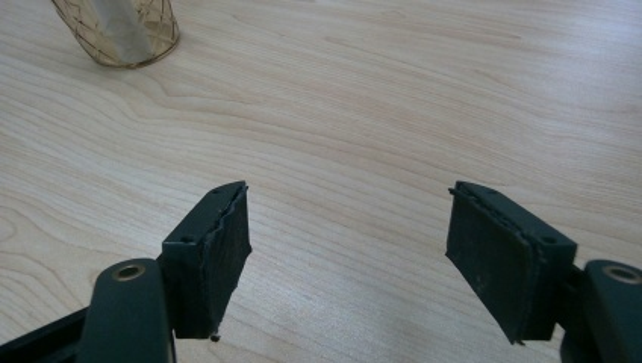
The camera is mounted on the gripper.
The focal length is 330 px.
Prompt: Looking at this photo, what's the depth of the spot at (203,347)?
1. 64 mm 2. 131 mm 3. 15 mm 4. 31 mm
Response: 2

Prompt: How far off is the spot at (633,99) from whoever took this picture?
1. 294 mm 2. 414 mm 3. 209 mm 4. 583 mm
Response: 3

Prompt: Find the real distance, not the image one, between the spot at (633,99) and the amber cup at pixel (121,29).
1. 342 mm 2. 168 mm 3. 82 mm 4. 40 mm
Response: 1

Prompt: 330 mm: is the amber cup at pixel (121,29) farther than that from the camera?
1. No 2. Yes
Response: 1

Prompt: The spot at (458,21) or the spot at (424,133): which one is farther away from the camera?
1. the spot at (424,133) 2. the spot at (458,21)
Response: 2

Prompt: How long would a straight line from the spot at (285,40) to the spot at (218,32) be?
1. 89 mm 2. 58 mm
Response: 2

